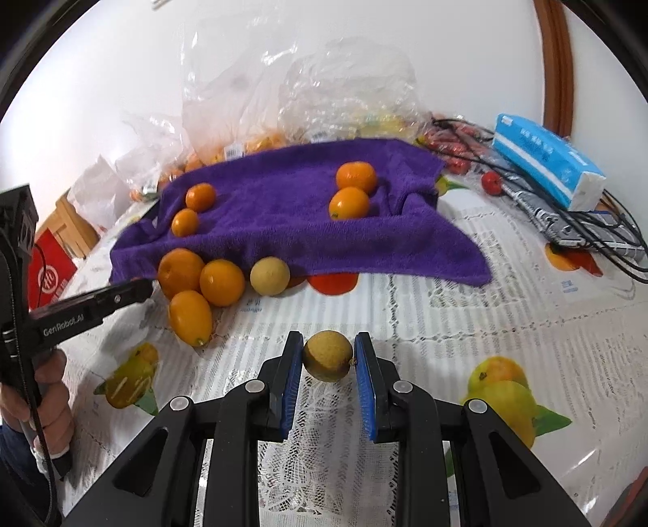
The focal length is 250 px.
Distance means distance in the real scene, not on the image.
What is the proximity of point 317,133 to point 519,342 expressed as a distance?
355mm

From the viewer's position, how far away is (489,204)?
0.683ft

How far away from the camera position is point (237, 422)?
5.8cm

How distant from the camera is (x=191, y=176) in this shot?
33.7 cm

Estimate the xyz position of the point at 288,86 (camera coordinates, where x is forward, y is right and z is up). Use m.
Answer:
(0.274, -0.056, 0.265)

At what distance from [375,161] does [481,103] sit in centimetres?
33.1

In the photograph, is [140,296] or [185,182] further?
[185,182]

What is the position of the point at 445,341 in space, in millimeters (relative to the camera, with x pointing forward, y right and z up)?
(129, 67, -38)

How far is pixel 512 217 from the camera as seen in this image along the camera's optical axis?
0.19m

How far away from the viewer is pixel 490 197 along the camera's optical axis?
22.1cm

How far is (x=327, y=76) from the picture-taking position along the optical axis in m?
0.24

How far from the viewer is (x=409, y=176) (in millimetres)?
186

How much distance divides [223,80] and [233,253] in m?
0.23

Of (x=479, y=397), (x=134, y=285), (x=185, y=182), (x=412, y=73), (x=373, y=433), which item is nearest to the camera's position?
(x=373, y=433)

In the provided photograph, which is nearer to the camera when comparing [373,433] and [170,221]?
[373,433]

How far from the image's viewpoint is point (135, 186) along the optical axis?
37.2cm

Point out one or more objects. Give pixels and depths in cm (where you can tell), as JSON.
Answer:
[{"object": "red box", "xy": [53, 271]}, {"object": "fruit-print lace tablecloth", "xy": [446, 304]}, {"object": "blue tissue pack", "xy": [547, 162]}, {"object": "yellow-brown round fruit", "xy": [328, 361], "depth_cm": 10.5}]

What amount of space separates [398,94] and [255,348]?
11.95 inches
